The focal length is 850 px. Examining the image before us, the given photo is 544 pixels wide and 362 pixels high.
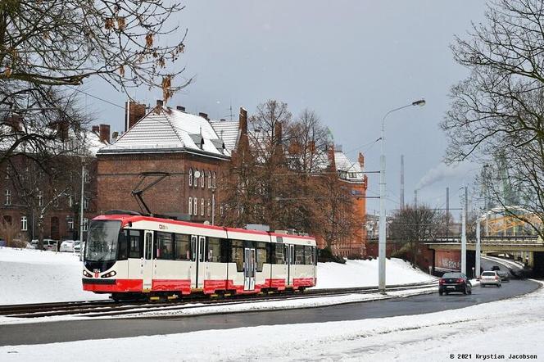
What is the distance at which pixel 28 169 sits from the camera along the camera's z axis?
53.3 m

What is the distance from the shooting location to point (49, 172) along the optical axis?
3306 cm

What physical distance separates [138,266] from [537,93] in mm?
19309

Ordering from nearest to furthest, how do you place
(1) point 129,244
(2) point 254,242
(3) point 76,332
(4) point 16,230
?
1. (3) point 76,332
2. (1) point 129,244
3. (2) point 254,242
4. (4) point 16,230

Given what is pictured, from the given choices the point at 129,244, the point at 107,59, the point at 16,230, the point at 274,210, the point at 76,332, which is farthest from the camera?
the point at 16,230

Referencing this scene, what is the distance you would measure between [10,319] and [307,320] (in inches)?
311

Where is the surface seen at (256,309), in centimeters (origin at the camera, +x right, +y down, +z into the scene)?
(-49, 418, 2769)

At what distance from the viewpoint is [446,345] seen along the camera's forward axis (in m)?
15.9

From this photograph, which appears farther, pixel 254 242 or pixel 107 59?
pixel 254 242

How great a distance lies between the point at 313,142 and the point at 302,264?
84.2 feet

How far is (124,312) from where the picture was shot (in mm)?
24625

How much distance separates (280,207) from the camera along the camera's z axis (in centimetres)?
6294

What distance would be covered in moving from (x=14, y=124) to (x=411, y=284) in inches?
1937

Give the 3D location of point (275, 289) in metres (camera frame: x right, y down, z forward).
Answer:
(0.19, 5.50, 43.28)

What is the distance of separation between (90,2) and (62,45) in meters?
1.45

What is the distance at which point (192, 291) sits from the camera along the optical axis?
113 feet

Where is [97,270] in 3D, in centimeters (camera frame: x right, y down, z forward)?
(-615, 315, 3002)

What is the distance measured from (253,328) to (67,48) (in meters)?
7.90

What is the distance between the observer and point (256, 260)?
4044cm

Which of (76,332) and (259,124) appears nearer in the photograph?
(76,332)

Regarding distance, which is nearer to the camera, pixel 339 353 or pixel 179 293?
pixel 339 353

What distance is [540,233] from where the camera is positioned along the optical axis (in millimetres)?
46812

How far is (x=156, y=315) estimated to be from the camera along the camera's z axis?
23.7 metres
